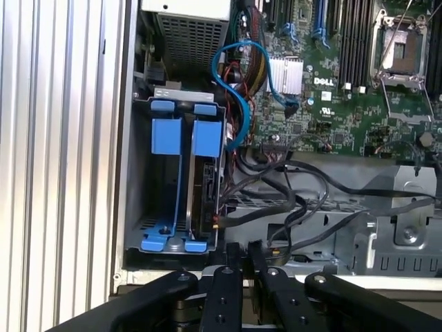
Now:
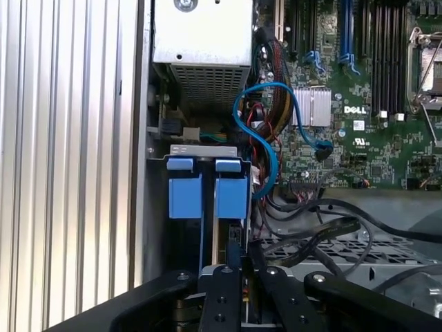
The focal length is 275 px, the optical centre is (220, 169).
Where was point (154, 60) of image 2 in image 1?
[142, 8]
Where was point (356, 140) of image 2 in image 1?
[323, 109]
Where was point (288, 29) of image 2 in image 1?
[267, 0]
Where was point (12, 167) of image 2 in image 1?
out of view
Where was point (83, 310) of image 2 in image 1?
[64, 256]
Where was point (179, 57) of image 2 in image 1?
[165, 7]
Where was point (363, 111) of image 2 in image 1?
[331, 83]
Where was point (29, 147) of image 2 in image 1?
[11, 98]
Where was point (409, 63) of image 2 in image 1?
[374, 42]
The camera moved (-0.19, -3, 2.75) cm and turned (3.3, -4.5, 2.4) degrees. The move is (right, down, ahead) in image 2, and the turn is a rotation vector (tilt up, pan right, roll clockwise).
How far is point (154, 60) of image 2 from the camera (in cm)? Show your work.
Match in image 1: (142, 8)
Lens distortion: small
Without the rotation = (142, 8) rotated by (-3.3, 4.5, -2.4) degrees = (161, 34)
Parallax in y = 34 - 60 = -26 px
Pixels from centre = 34 - 169 = -135 px
Depth = (focal length * move down - pixels from centre * move ahead) / parallax = (275 * (-3) - (-135) * 2.75) / (-26) = (-825 - (-371.25)) / (-26) = -453.75 / (-26) = 17.5 cm
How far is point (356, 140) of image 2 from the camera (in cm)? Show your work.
Match in image 1: (323, 109)
Lens distortion: small
Without the rotation = (323, 109) rotated by (-3.3, 4.5, -2.4) degrees = (345, 119)
Parallax in y = 119 - 140 = -21 px
Pixels from centre = 119 - 169 = -50 px
Depth = (focal length * move down - pixels from centre * move ahead) / parallax = (275 * (-3) - (-50) * 2.75) / (-21) = (-825 - (-137.5)) / (-21) = -687.5 / (-21) = 32.7 cm
